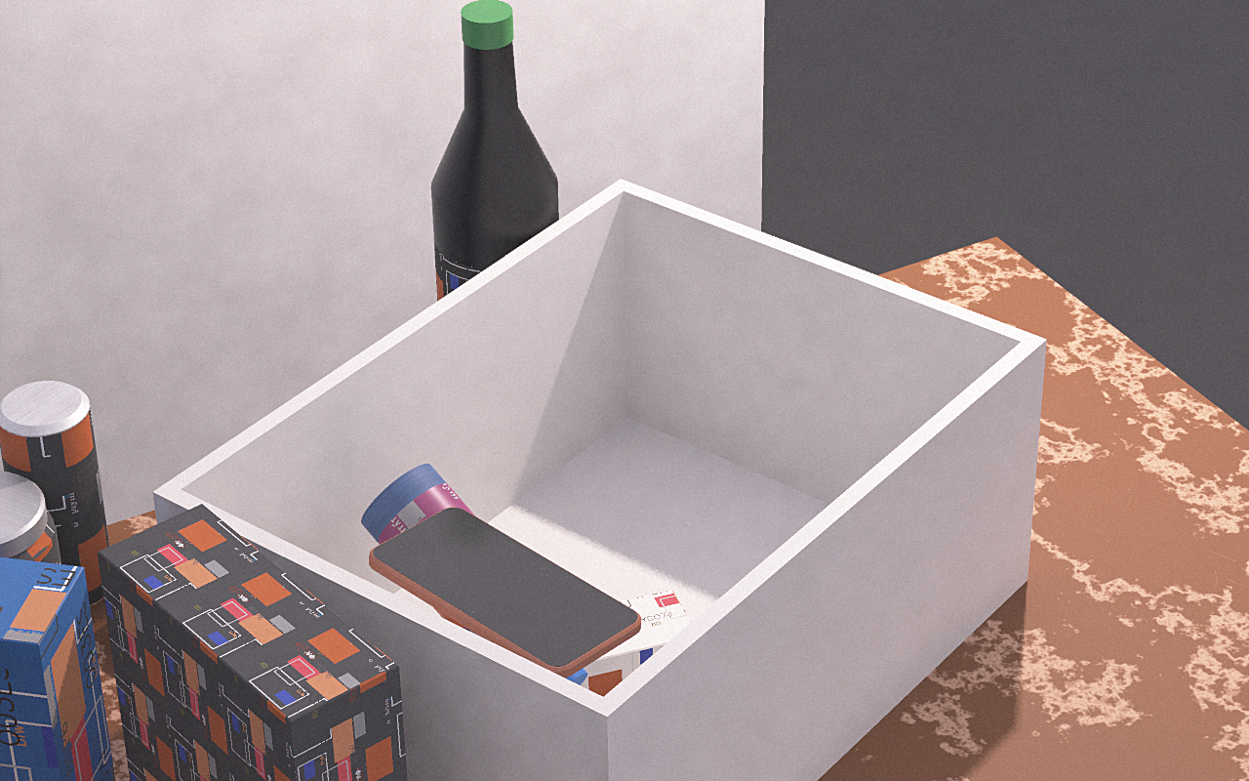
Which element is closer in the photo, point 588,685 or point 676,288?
point 588,685

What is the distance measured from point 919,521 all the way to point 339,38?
707 millimetres

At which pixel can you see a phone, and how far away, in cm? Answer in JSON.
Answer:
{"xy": [505, 592], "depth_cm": 154.1}

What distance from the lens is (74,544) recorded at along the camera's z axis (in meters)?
1.703

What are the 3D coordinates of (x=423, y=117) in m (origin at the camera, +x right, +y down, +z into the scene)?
(-0.149, -0.201, 2.181)

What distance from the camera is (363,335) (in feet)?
7.395

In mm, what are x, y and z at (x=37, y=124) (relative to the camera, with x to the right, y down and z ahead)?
(-401, -182, 2023)

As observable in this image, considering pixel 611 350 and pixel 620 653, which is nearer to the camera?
pixel 620 653

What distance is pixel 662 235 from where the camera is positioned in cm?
178.8

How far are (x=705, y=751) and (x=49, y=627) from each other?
1.101 ft

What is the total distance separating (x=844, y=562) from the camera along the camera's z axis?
153.9cm

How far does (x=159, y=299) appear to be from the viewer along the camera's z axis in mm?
2144

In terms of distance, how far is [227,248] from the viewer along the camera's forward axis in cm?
215.2

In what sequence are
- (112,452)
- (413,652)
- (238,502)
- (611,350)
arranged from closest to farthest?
(413,652)
(238,502)
(611,350)
(112,452)

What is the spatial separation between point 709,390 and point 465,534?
29.0cm

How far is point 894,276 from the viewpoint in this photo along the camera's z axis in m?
2.025

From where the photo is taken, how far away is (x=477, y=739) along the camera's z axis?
1.464 m

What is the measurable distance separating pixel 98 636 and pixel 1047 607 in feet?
1.811
